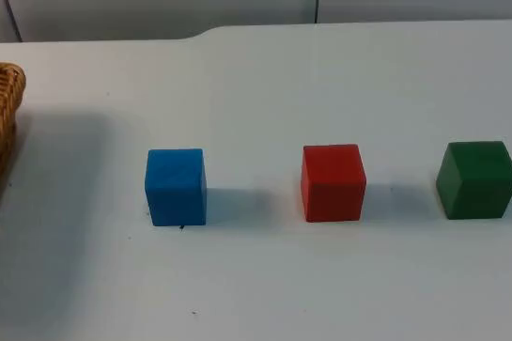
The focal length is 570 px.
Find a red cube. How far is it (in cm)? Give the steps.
Pixel: (332, 182)
Opposite edges: (331, 144), (335, 220)
Size in pixels = sqrt((335 - 331)^2 + (220 - 144)^2) = 76 px
Actual size ≈ 6.9 cm
Distance from the camera = focal length * actual size / size in pixels = 570 * 6.9 / 76 = 51.8 cm
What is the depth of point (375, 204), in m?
0.54
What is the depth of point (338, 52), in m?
0.70
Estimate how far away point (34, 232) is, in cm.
53.0
